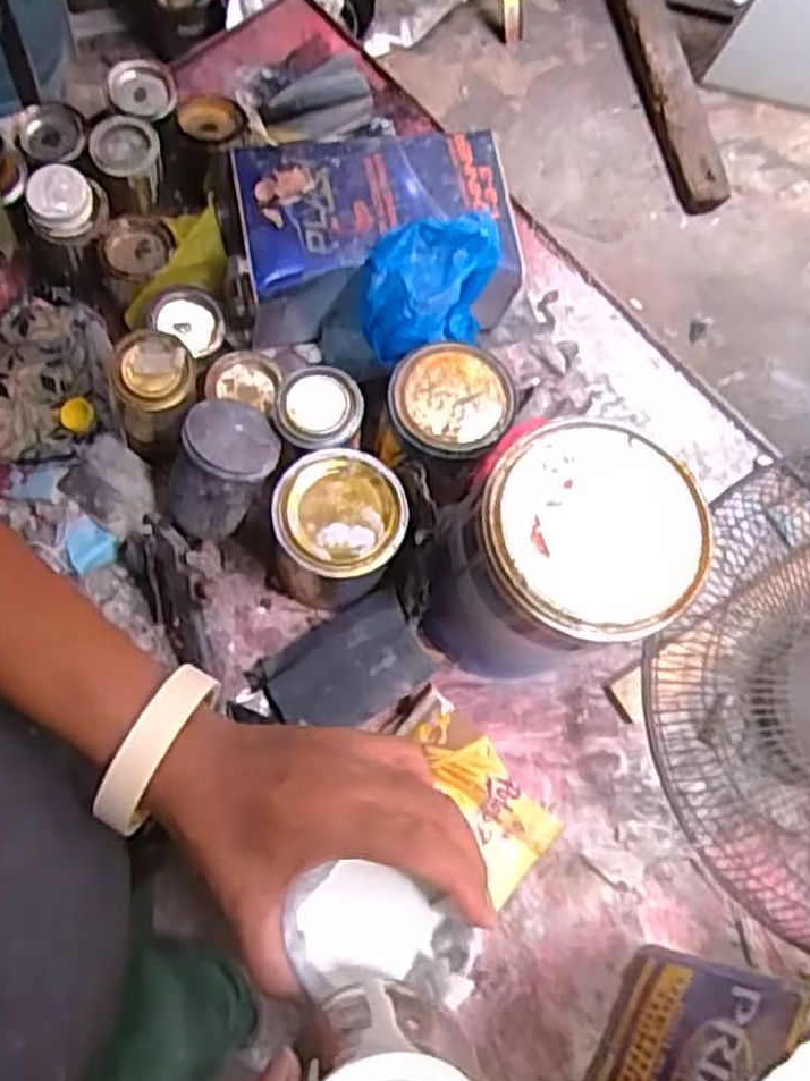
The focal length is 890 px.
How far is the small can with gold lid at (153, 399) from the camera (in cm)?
76.5
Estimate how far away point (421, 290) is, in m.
0.721
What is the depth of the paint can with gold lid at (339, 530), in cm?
76.1
